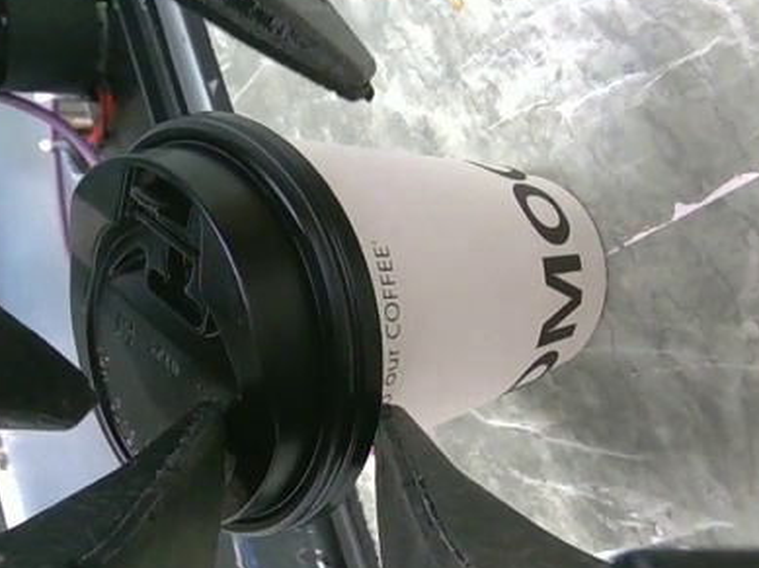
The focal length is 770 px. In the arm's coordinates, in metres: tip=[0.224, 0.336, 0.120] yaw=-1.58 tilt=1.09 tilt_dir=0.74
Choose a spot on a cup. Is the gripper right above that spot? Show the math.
Cup: at (469, 303)
Where the gripper would land: (461, 386)
Gap right in the picture ≈ 0.009 m
Gap up in the picture ≈ 0.021 m
Picture right, in the arm's axes = (cos(yaw), sin(yaw)) = (cos(-1.58), sin(-1.58)) = (-0.009, -1.000)
Picture up, in the arm's axes = (-sin(yaw), cos(yaw)) = (1.000, -0.009)
Move = gap right · picture right + gap up · picture up = 0.009 · (-0.009, -1.000) + 0.021 · (1.000, -0.009) = (0.021, -0.009) m
Target = tip + move = (0.224, 0.336) + (0.021, -0.009) = (0.245, 0.327) m
Length of the move = √(0.021² + (-0.009)²) = 0.023 m
Lined up (within 0.02 m)? 0.023 ≥ 0.02, so no
